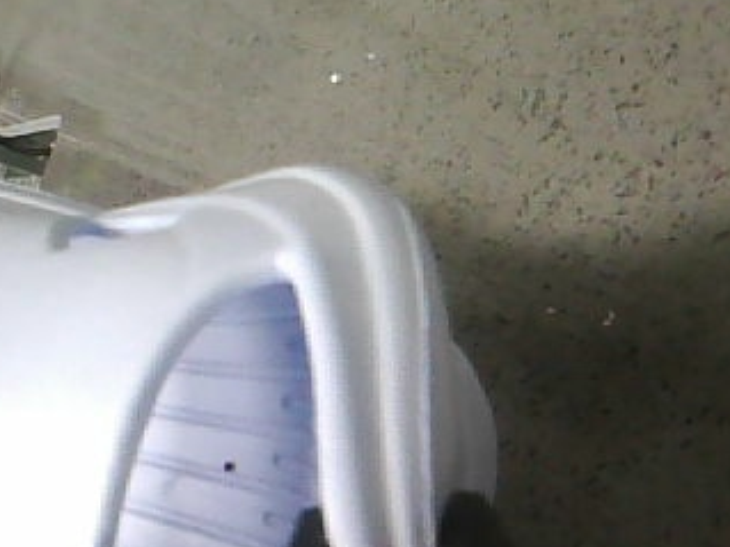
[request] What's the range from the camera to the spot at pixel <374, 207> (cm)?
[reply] 13.0 cm
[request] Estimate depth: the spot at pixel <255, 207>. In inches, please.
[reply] 5.4 in
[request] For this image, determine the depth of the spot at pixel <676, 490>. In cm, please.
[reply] 25.8 cm
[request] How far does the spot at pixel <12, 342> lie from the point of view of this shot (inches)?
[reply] 5.9 in
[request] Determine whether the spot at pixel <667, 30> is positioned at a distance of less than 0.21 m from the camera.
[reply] no
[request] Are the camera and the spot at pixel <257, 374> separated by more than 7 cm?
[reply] yes
